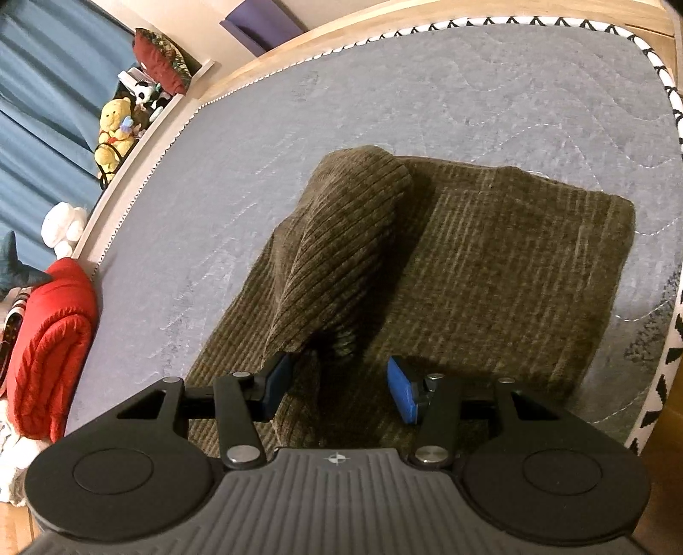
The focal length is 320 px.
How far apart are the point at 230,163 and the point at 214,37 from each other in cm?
106.6

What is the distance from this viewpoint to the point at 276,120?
1.681 ft

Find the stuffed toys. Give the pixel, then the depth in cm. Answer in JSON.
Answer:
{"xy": [115, 128], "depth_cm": 110.1}

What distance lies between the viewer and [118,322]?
619 millimetres

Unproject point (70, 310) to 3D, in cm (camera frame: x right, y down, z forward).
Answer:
(-82.3, 7.0, 70.8)

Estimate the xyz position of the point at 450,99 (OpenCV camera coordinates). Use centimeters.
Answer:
(10.9, -18.7, 26.3)

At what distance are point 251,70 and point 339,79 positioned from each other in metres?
0.506

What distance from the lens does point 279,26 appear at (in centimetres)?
84.6

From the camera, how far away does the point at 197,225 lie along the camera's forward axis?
51.1 cm

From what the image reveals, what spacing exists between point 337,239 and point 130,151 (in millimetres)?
1491

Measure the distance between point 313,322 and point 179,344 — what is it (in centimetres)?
31.3

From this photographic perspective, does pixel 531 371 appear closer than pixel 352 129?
Yes

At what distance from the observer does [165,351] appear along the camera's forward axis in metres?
0.396

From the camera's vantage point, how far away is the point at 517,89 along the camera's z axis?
215 millimetres

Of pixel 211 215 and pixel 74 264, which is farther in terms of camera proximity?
pixel 74 264

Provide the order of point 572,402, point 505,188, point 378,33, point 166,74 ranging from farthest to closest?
point 166,74
point 378,33
point 505,188
point 572,402

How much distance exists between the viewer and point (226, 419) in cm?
7.0

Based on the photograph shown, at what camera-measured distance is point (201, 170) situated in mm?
656

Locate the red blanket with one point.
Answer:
(51,342)
